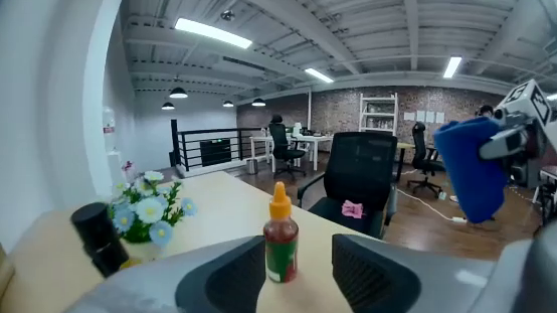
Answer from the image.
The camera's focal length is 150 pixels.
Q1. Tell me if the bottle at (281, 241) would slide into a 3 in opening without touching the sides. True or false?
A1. true

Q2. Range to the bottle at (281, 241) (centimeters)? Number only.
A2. 20.4

